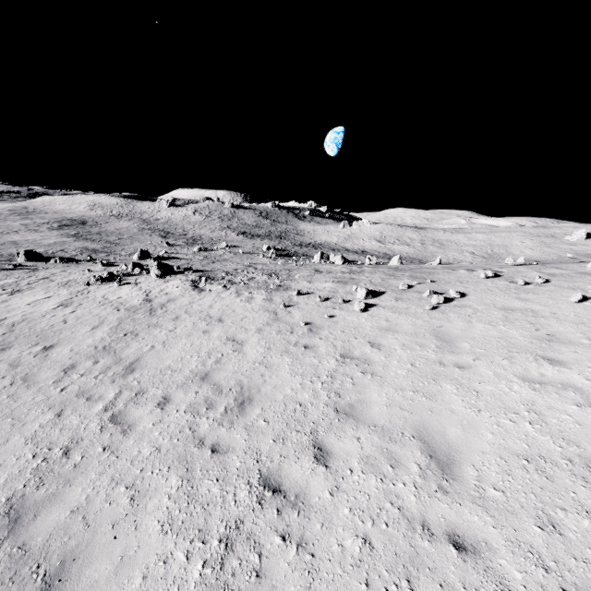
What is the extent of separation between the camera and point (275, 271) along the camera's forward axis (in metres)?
22.5

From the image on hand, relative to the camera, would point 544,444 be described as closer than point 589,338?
Yes

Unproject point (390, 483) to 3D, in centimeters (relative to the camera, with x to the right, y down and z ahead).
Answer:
(153, 304, 478)

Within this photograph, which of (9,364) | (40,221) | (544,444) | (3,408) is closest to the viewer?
(544,444)

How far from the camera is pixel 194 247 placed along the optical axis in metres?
44.7

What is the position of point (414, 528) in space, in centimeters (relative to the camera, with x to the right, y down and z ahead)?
(166, 326, 413)

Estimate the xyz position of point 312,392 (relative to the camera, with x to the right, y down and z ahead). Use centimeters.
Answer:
(41, 234, 709)

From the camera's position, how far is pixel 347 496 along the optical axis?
15.3ft

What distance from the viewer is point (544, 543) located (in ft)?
12.5

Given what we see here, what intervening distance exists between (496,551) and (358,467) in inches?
79.0

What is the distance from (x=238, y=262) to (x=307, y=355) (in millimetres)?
25443

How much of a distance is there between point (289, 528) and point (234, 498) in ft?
3.42

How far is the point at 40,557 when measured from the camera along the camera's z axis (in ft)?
13.7

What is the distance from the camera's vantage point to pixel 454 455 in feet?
16.8

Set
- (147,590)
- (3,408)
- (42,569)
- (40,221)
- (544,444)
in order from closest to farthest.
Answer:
(147,590) → (42,569) → (544,444) → (3,408) → (40,221)

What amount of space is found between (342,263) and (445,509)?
2517 cm

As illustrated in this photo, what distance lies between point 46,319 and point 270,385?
473 inches

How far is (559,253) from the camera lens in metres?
55.3

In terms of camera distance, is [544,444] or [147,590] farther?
[544,444]

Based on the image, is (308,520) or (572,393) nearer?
(308,520)

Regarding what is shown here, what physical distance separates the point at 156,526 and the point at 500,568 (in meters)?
4.70

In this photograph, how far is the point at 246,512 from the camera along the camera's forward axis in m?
4.56

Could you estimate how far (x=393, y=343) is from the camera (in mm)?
8859
